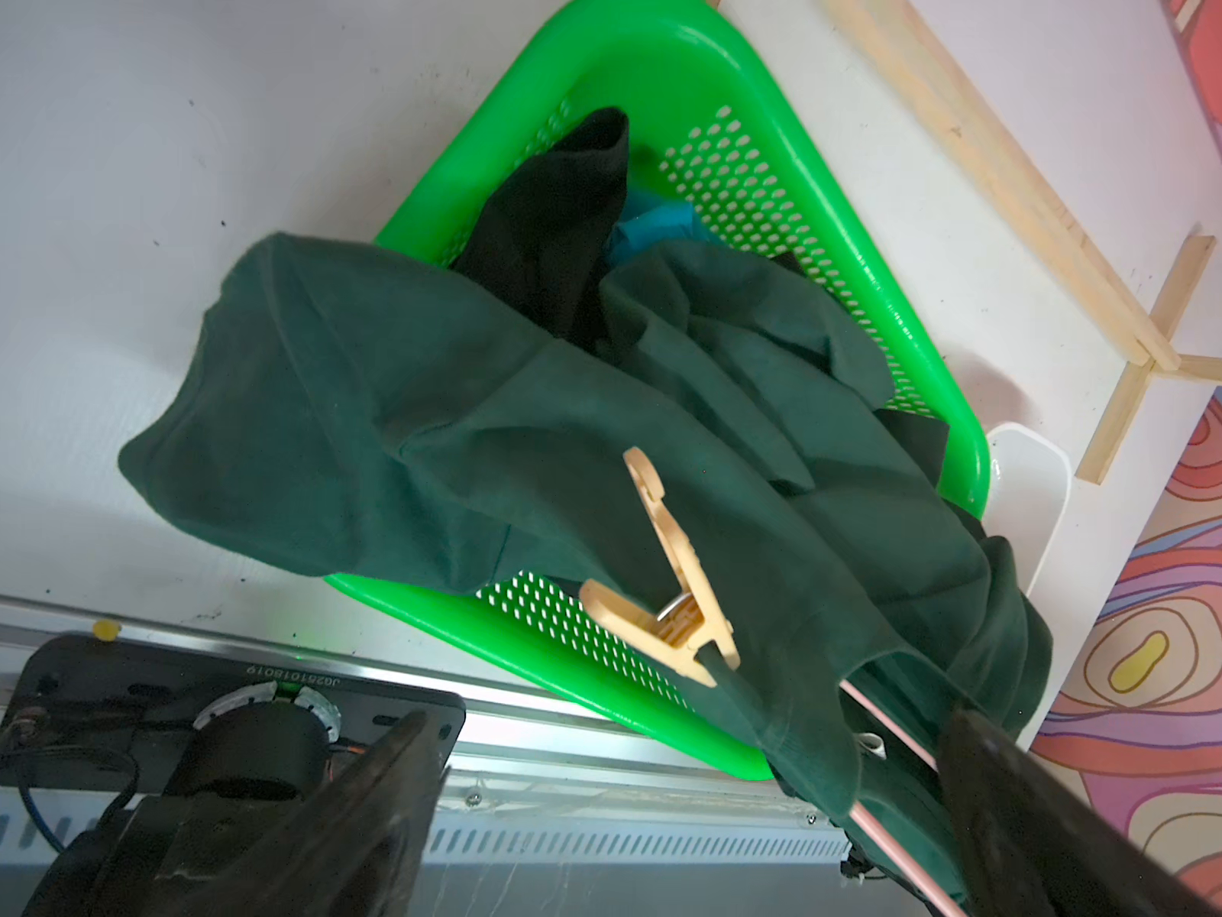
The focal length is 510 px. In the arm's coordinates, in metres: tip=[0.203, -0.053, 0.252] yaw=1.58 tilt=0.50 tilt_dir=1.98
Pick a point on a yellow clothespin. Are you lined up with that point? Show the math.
Yellow clothespin: at (704, 625)
Going straight down, the gripper lands at: (502, 434)
Offset right in the image: about 0.024 m
Offset up in the image: about -0.006 m
Image right, in the arm's axes = (cos(yaw), sin(yaw)) = (cos(1.58), sin(1.58)) = (-0.009, 1.000)
Image up, in the arm's axes = (-sin(yaw), cos(yaw)) = (-1.000, -0.009)
Move = offset right * image right + offset up * image up = 0.024 * (-0.009, 1.000) + (-0.006) * (-1.000, -0.009) = (0.006, 0.024) m
Target = tip + move = (0.203, -0.053) + (0.006, 0.024) = (0.209, -0.029) m
Length of the move = sqrt(0.006^2 + 0.024^2) = 0.025 m
Lined up (within 0.02 m)? 0.025 >= 0.02, so no
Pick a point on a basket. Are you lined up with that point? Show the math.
Basket: at (658, 59)
Going straight down, the gripper lands at: (502, 434)
Offset right in the image: about 0.067 m
Offset up in the image: about 0.162 m
Image right, in the arm's axes = (cos(yaw), sin(yaw)) = (cos(1.58), sin(1.58)) = (-0.009, 1.000)
Image up, in the arm's axes = (-sin(yaw), cos(yaw)) = (-1.000, -0.009)
Move = offset right * image right + offset up * image up = 0.067 * (-0.009, 1.000) + 0.162 * (-1.000, -0.009) = (-0.163, 0.066) m
Target = tip + move = (0.203, -0.053) + (-0.163, 0.066) = (0.040, 0.013) m
Length of the move = sqrt((-0.163)^2 + 0.066^2) = 0.176 m
Lined up (within 0.02 m)? 0.176 >= 0.02, so no
